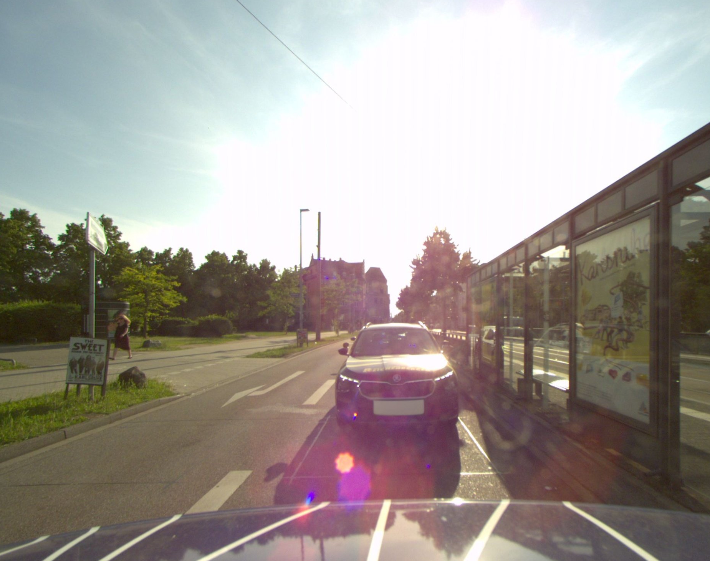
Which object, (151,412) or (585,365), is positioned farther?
(151,412)

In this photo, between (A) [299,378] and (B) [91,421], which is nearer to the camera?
(B) [91,421]

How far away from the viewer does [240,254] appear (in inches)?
2370

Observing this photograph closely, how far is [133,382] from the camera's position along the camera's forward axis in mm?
8146

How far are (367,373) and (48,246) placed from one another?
5099cm

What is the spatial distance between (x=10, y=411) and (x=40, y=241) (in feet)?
152

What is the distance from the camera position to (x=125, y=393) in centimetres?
793

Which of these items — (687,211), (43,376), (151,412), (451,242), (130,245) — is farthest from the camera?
(130,245)

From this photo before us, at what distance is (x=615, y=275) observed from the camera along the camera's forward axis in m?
3.03

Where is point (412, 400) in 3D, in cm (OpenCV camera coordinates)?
(73, 149, 411)

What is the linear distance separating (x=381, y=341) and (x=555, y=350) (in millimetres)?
19675

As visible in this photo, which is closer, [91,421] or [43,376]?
[91,421]

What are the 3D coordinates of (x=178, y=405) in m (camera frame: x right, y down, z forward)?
(-3.74, 2.72, 7.62)

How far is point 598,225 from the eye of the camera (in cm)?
334

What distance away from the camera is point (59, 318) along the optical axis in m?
25.1

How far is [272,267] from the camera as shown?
63257 millimetres

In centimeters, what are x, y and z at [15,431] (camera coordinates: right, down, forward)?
(-492, 224, 538)

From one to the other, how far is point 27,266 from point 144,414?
46.4m

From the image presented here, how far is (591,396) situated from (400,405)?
2.14 meters

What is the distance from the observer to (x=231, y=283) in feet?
186

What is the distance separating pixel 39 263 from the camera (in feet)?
124

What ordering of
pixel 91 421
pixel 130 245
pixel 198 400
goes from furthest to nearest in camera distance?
pixel 130 245, pixel 198 400, pixel 91 421

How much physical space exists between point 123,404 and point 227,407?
1905 millimetres
